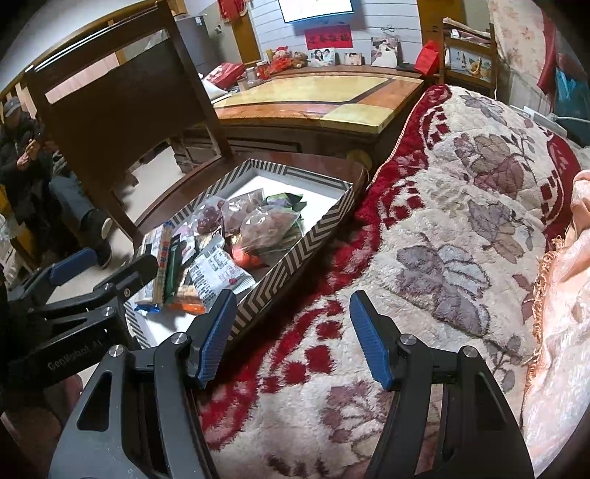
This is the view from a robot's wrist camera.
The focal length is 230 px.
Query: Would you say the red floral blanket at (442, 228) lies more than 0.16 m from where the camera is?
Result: yes
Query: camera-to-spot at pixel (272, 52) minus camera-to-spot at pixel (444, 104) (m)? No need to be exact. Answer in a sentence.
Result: My estimate is 1.44 m.
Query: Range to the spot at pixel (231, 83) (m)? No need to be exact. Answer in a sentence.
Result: The camera is 1.25 m from the spot at pixel (231, 83).
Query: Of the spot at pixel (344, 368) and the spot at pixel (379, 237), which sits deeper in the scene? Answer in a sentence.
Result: My answer is the spot at pixel (379, 237).
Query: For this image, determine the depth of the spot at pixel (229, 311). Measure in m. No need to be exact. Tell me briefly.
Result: Looks like 0.10 m.
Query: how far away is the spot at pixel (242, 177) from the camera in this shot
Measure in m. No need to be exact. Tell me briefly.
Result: Roughly 0.42 m from the viewpoint.
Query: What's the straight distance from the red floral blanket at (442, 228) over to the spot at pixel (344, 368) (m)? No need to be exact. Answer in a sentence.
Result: I get 0.22 m.
